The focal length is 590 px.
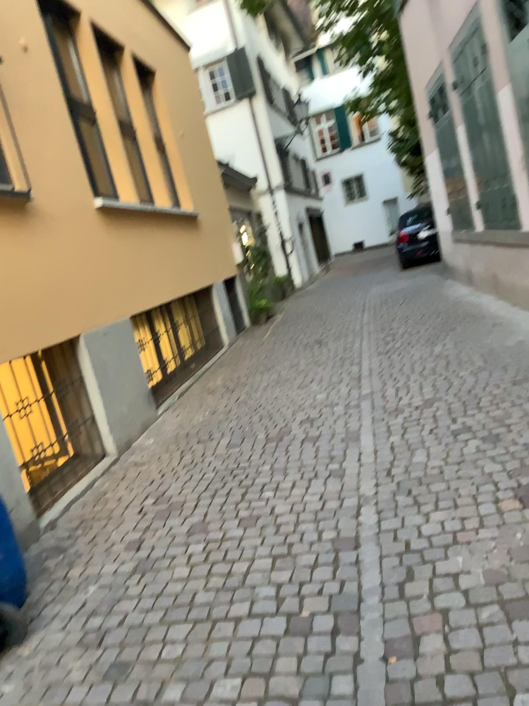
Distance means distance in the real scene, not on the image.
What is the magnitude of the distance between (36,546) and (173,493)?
82 centimetres

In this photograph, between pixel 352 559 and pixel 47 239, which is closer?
pixel 352 559

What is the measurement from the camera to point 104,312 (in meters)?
4.89

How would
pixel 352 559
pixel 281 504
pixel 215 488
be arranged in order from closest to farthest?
1. pixel 352 559
2. pixel 281 504
3. pixel 215 488

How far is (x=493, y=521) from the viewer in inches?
100.0

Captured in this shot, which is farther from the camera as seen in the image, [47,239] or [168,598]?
[47,239]

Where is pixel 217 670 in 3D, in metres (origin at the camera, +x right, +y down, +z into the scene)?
(-0.16, 1.12, 2.02)

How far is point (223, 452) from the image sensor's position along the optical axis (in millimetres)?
4199

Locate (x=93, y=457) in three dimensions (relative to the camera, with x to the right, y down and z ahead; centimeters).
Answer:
(-131, 87, 454)

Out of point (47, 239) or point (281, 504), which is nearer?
point (281, 504)

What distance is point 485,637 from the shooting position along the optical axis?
1.90 metres

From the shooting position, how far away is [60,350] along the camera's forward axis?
4.33 meters

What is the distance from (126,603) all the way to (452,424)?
2.23 metres

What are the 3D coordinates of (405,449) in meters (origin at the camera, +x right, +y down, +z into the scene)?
(0.86, 0.63, 3.55)

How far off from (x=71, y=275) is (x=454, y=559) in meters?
3.41

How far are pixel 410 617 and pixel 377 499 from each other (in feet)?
3.12

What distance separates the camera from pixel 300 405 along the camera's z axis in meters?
4.96

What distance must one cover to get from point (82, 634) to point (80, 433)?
2242 millimetres

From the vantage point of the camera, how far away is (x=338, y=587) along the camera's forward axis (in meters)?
2.35

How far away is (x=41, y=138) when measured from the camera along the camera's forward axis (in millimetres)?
4516

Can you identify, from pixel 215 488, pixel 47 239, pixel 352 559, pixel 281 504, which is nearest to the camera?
pixel 352 559

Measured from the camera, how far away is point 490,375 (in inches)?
179

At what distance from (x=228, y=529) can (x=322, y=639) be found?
3.37ft
